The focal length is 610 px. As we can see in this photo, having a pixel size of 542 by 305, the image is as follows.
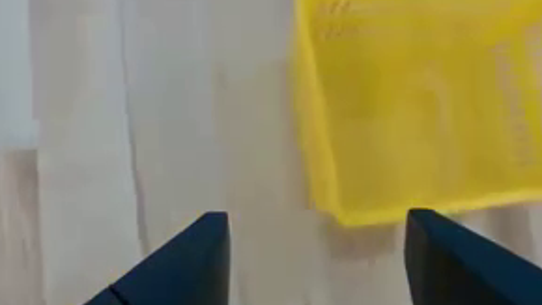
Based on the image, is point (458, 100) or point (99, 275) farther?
point (458, 100)

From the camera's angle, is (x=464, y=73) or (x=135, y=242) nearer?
(x=135, y=242)

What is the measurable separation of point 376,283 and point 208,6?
170 mm

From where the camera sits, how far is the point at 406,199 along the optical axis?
330 millimetres

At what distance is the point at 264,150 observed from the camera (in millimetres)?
314

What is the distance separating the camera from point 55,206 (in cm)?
27.7

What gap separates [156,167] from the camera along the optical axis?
0.295 m

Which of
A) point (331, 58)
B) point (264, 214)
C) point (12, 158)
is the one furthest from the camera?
point (331, 58)

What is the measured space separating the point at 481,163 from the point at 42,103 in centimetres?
24.1

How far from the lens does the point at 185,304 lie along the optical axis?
0.072m

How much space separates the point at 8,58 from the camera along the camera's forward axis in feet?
0.933

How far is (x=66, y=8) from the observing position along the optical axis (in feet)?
0.976

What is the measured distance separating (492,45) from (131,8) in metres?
0.208

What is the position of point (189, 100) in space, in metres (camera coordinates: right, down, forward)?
(-0.041, -0.027, 0.307)

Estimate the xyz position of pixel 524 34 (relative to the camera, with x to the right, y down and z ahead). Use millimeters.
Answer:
(145, -68, 345)

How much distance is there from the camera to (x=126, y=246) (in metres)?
0.283

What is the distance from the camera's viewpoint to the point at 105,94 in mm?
295

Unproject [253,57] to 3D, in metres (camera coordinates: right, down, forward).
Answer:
(-0.010, -0.051, 0.323)

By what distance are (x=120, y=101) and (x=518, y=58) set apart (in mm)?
225

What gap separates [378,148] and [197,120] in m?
0.101

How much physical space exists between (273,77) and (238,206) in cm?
7.2

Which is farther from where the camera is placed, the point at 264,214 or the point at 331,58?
the point at 331,58

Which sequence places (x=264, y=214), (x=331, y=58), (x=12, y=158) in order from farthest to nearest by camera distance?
1. (x=331, y=58)
2. (x=264, y=214)
3. (x=12, y=158)
